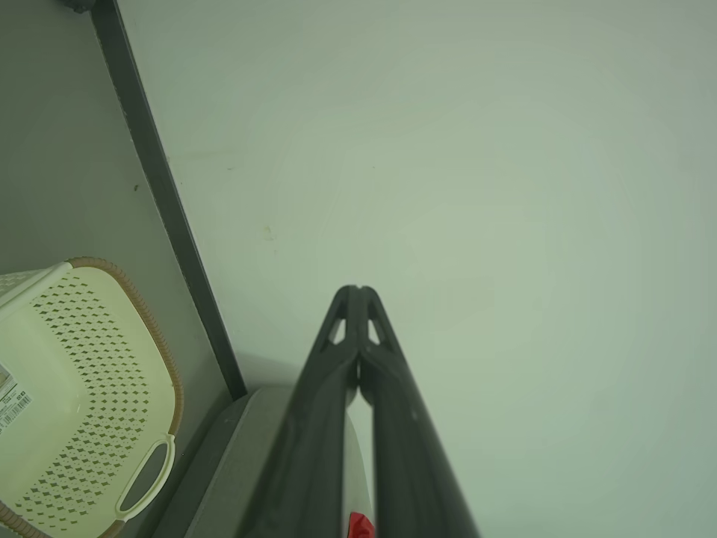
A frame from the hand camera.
Prompt: Does pixel (432,131) appear deeper in the image than pixel (546,362)?
Response: no

Prompt: Find the depth of pixel (262,223). I need it in centimetres. Just the number.
Response: 67.9

Prompt: Say the depth of pixel (287,110). I need it in centimetres. Just the number.
Response: 59.3

Prompt: Please tell me the depth of pixel (491,288) as seen from the camera. I need it in centimetres. Just the number.
Response: 61.6

Prompt: Judging by depth only, is pixel (323,290) nearer to the viewer than pixel (618,21)?
Response: no

